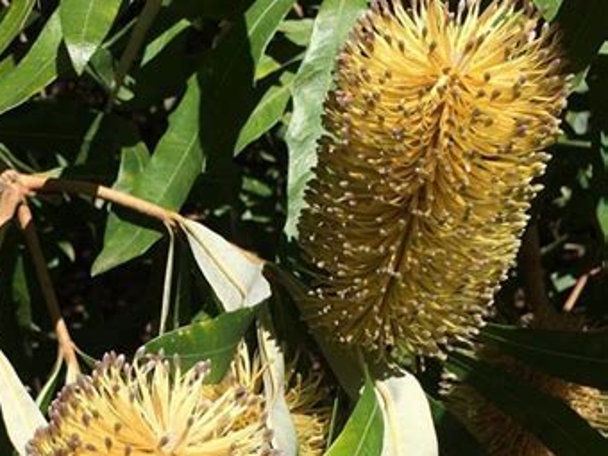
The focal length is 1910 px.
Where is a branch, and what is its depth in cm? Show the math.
Pixel: (49, 292)
Edge pixels: (20, 204), (74, 380)
Size in the image = √((74 − 20)² + (380 − 204)²) = 184 px
Physical size ≈ 5.4 cm
Depth = focal length × physical size ÷ size in the image = 1910 × 5.4 ÷ 184 = 56.1 cm
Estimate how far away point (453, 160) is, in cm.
50.8
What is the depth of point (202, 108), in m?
0.585
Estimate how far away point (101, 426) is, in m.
0.498
